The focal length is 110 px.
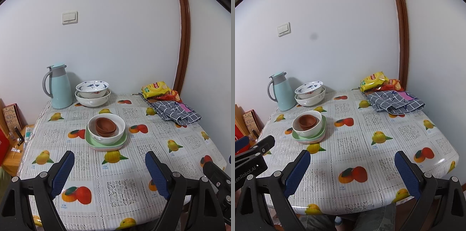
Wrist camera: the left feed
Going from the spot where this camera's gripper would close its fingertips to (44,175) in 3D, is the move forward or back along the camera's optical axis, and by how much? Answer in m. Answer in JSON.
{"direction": "back", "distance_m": 0.065}

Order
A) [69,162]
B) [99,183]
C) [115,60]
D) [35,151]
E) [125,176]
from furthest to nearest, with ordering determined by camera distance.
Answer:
[115,60], [35,151], [125,176], [99,183], [69,162]

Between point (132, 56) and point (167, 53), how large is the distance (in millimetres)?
294

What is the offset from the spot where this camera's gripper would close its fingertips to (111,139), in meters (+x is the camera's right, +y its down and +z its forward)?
(-0.005, 0.028, 0.192)

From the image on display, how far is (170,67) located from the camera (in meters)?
0.725

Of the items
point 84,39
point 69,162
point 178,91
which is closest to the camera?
point 69,162

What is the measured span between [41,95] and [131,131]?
0.622 m

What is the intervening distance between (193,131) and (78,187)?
56.4 cm

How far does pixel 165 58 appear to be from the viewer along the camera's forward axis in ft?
2.207

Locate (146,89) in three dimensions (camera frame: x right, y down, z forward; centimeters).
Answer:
(19.7, -16.8, 66.7)

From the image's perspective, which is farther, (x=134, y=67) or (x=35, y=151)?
(x=134, y=67)

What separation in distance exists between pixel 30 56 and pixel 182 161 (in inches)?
37.40

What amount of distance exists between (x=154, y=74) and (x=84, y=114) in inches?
22.54

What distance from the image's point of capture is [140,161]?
327 millimetres

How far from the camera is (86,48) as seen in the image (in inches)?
21.25

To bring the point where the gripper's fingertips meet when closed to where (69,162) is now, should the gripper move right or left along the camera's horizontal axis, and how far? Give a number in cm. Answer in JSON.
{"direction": "left", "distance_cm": 3.7}

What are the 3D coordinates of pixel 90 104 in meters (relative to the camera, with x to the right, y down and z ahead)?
(-0.125, -0.056, 0.529)

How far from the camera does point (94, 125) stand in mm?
364

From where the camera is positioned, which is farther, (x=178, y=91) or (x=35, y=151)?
(x=178, y=91)

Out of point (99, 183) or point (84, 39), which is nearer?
point (99, 183)

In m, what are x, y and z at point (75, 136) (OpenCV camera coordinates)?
(-0.152, 0.079, 0.398)

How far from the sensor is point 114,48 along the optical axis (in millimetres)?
575

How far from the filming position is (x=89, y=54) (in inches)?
22.16

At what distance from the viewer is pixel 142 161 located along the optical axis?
0.324 m

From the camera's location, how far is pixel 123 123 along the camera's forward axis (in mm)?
368

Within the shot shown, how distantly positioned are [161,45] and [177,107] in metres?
0.453

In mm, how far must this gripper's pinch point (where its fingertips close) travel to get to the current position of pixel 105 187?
193
